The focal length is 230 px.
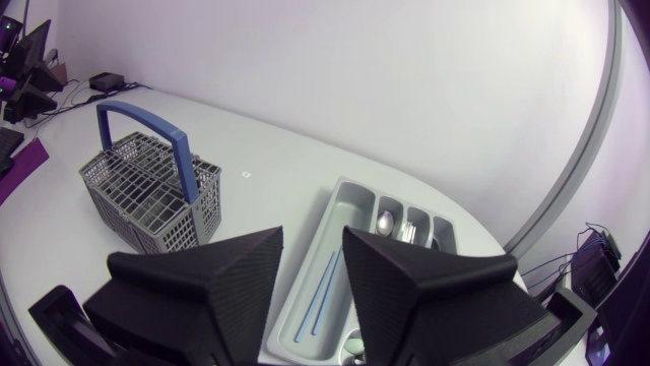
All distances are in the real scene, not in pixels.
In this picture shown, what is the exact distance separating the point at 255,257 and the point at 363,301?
4.3cm

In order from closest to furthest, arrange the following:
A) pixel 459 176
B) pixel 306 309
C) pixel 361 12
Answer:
pixel 306 309 → pixel 361 12 → pixel 459 176

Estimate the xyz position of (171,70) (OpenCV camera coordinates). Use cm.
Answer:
(-56.9, -39.6, 71.7)

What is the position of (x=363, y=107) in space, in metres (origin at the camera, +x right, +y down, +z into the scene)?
(0.136, -0.184, 0.637)

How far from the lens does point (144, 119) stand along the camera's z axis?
8.08 inches

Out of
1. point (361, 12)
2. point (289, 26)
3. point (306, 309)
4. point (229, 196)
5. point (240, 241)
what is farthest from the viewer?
point (289, 26)

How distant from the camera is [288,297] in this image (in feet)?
0.871

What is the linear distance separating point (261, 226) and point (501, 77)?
73.3 centimetres

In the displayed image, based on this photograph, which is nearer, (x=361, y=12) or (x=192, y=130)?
(x=361, y=12)

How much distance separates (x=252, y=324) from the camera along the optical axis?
0.210 ft

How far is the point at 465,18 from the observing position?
1.371 ft

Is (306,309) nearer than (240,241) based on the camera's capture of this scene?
No

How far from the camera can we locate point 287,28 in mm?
562

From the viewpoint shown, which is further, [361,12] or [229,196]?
[361,12]

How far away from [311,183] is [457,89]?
48.2 cm

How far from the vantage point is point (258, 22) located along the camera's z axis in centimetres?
56.8

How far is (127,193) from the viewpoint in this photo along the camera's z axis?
0.229 m

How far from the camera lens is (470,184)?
65.8 centimetres

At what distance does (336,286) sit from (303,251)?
0.084m

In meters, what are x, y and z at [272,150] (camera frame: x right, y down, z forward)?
(-0.114, -0.054, 0.605)

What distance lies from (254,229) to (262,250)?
338 millimetres

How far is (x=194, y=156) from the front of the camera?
317mm

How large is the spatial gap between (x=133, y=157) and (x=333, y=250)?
375 mm
